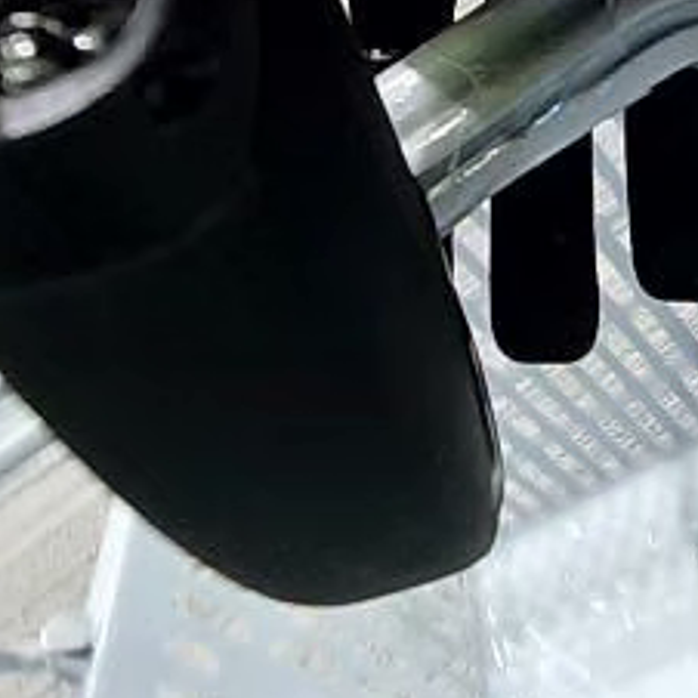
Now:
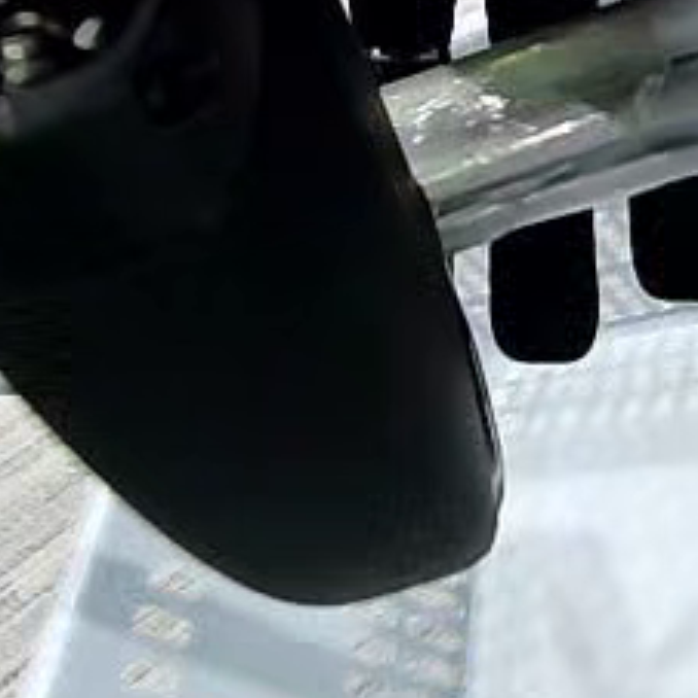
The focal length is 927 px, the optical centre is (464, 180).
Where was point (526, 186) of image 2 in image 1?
moved
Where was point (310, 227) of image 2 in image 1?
on the gripper
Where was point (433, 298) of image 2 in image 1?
on the gripper
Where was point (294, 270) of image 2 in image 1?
on the gripper
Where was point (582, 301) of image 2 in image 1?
on the gripper
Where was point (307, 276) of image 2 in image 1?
on the gripper
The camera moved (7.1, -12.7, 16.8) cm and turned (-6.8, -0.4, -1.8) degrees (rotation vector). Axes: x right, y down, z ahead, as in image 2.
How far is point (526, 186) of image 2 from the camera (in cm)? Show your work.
In image 1: it moved, so can't triangulate
Estimated depth ≈ 8.3 cm
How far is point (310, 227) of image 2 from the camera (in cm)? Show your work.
In image 1: it moves with the camera, so can't triangulate
Estimated depth ≈ 6.2 cm
